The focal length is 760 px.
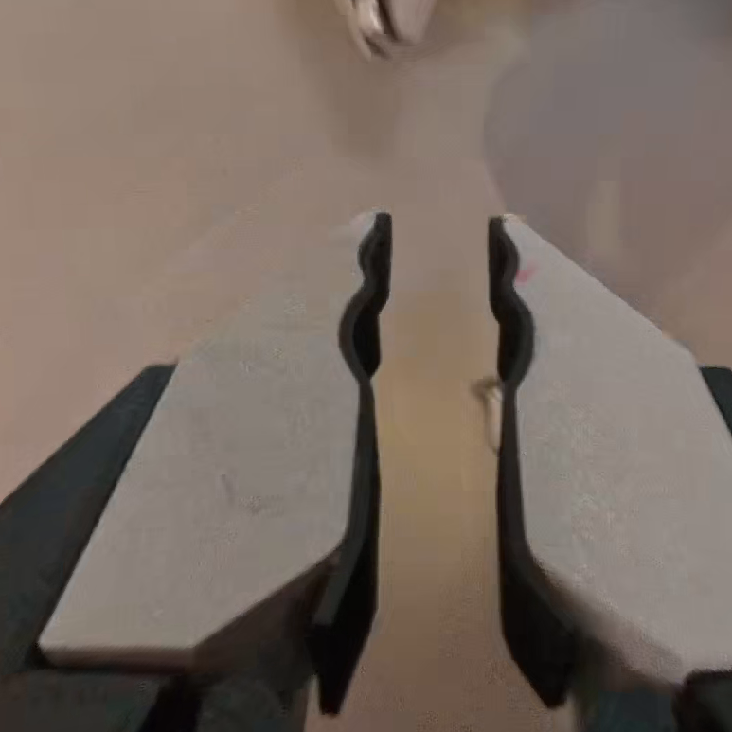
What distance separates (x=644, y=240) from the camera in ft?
0.771

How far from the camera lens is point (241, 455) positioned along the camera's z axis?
85 mm

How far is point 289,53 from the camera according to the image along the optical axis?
330mm

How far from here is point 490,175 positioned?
0.266 meters

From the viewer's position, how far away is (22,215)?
345mm

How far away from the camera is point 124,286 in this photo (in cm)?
30.6
